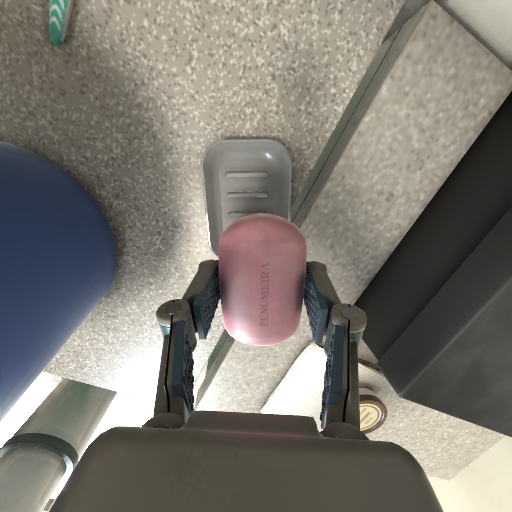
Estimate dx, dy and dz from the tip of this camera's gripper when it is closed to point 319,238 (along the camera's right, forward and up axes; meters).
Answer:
(0.075, 0.132, 0.041)

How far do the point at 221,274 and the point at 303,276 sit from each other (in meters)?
0.048

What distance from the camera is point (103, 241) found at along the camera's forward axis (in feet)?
0.743

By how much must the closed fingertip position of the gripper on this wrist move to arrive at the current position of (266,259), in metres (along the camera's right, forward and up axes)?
(0.002, -0.017, 0.018)

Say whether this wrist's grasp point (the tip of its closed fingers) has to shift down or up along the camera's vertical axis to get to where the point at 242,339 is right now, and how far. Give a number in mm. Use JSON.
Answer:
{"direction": "down", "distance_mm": 34}

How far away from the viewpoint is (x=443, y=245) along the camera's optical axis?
221 mm

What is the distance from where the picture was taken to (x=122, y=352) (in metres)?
0.308

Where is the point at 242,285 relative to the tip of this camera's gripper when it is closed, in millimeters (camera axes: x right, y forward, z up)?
(-11, -10, 3)

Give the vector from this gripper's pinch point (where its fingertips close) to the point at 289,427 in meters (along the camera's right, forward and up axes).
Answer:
(0.005, -0.083, -0.021)

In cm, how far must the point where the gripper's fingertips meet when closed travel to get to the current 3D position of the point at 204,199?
12.7

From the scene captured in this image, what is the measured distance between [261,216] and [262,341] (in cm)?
7.9

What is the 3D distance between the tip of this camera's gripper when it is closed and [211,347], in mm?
222

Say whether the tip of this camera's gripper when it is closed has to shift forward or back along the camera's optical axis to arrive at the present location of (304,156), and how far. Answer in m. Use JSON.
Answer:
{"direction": "forward", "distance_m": 0.099}

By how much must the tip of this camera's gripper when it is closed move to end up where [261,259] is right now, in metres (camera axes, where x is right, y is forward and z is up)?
(0.000, -0.017, 0.018)

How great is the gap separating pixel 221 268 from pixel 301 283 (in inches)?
1.87

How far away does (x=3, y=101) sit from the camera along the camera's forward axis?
0.660 ft

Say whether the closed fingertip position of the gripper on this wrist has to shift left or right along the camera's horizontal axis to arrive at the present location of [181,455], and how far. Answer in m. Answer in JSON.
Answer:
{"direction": "left", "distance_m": 0.018}

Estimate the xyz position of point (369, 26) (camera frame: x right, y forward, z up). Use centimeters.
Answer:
(10.4, 19.9, 21.0)

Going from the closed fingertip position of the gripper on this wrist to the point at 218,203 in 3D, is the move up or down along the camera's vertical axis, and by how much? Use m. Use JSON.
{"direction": "up", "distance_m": 0.077}

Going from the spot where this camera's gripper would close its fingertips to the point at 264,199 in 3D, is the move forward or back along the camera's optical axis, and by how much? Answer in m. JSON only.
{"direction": "forward", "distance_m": 0.106}
